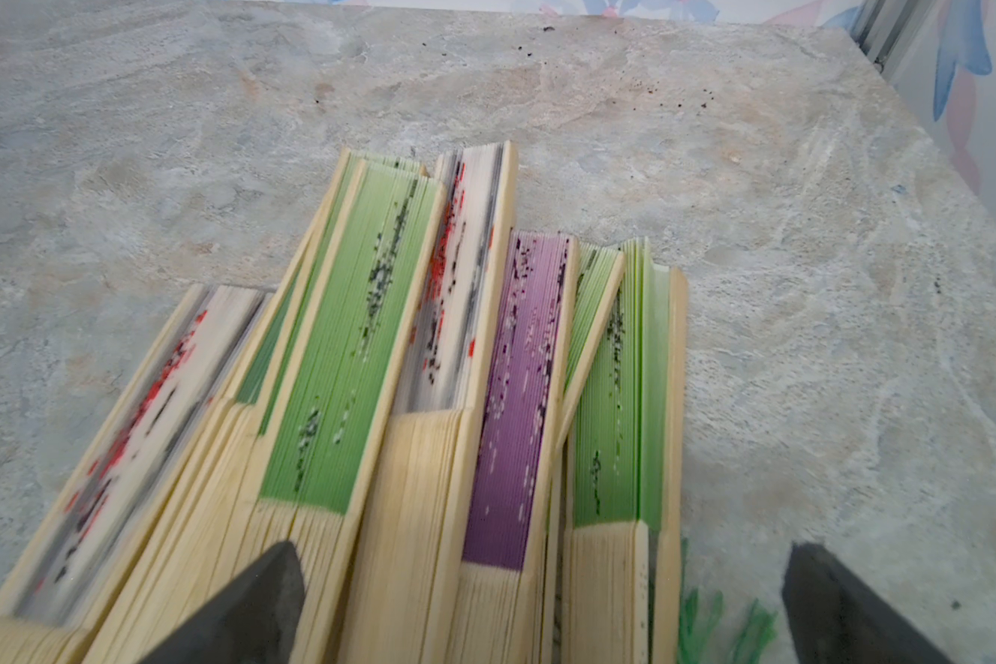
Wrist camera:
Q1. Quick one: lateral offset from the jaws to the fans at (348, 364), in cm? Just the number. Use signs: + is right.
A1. -6.4

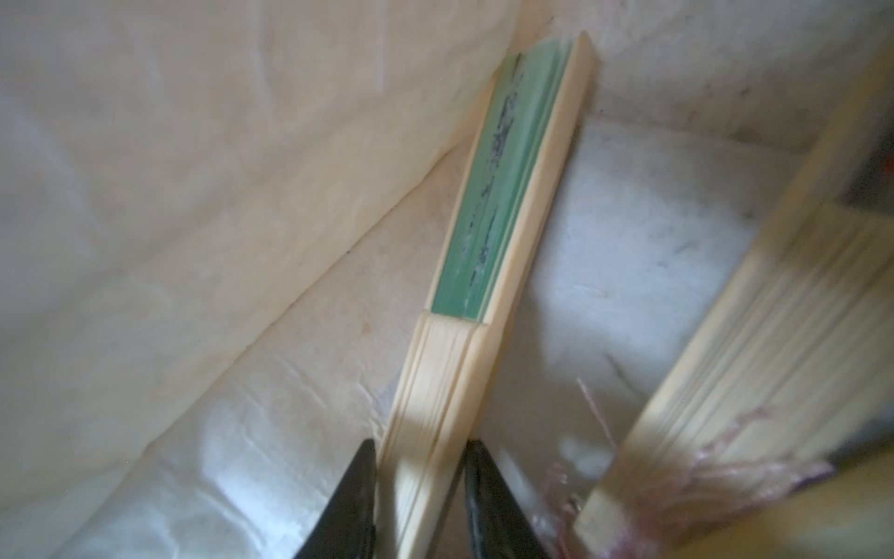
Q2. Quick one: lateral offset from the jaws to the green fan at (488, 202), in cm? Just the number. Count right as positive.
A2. 1.8

